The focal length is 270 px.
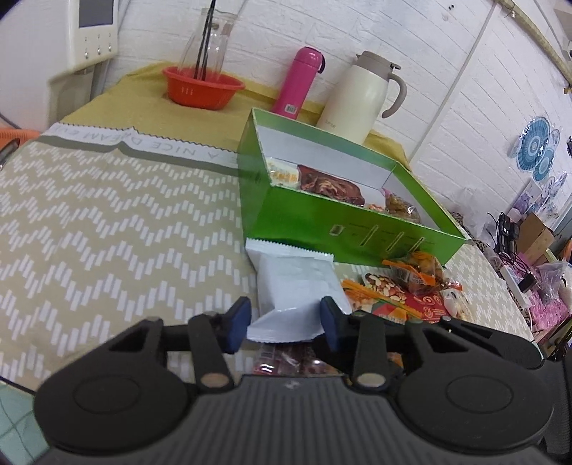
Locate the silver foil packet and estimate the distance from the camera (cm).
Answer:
(297, 286), 16.6 cm

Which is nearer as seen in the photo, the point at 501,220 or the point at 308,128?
the point at 308,128

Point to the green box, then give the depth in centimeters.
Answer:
[322, 218], 22.2 centimeters

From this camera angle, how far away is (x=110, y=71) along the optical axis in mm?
455

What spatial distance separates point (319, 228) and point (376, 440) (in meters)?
0.196

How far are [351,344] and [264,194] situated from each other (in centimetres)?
13.7

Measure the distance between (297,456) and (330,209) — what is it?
193 millimetres

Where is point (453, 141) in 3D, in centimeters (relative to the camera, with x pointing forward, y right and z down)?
(79.3, 57.4, -34.7)

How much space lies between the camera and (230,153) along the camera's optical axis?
356 millimetres

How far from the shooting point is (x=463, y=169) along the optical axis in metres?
0.885

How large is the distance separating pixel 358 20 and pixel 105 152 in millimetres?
650

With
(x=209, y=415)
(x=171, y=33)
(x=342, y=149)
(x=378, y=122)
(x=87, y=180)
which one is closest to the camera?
(x=209, y=415)

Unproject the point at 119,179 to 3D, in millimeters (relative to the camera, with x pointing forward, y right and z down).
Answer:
(226, -180, -60)

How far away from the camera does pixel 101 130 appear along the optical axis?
27.7cm

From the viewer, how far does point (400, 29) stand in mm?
518

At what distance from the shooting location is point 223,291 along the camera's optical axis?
18.9 cm

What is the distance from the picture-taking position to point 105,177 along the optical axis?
0.715 feet

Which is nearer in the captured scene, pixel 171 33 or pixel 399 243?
pixel 399 243

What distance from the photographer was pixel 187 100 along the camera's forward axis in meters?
0.438
